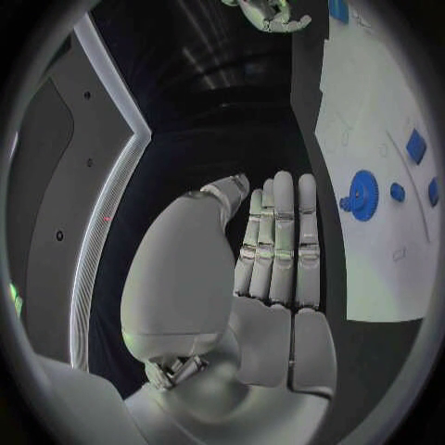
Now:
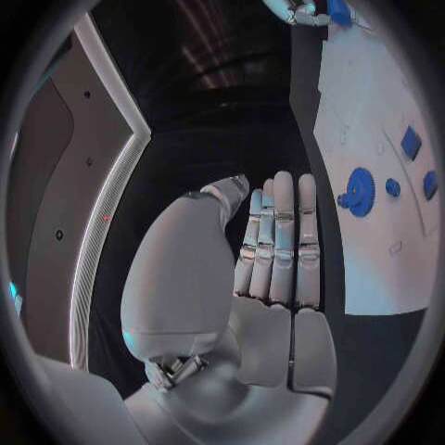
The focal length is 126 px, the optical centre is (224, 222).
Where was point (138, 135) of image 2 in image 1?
[138, 136]
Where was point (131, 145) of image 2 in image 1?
[131, 145]
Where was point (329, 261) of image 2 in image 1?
[330, 263]
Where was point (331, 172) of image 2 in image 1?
[332, 173]
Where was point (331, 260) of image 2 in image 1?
[332, 262]
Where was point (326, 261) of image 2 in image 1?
[327, 262]
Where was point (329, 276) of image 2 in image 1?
[330, 278]
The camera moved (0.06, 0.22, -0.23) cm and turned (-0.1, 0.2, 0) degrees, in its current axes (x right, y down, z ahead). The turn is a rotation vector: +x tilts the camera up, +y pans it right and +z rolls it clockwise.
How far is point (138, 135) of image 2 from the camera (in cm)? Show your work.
In image 1: (138, 136)
Lens distortion: too large to triangulate
Depth ≈ 122.6 cm
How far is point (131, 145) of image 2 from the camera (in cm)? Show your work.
In image 1: (131, 145)
Lens distortion: too large to triangulate
Depth ≈ 117.1 cm
